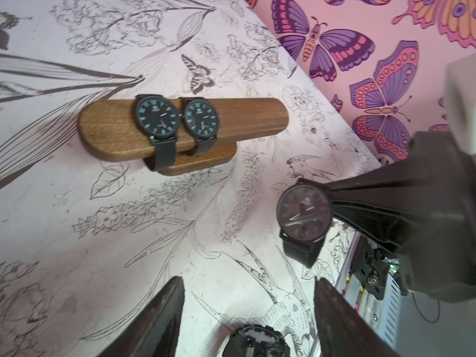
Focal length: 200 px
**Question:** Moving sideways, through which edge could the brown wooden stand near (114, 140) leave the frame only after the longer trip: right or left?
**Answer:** right

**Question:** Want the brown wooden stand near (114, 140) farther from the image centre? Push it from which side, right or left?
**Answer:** right

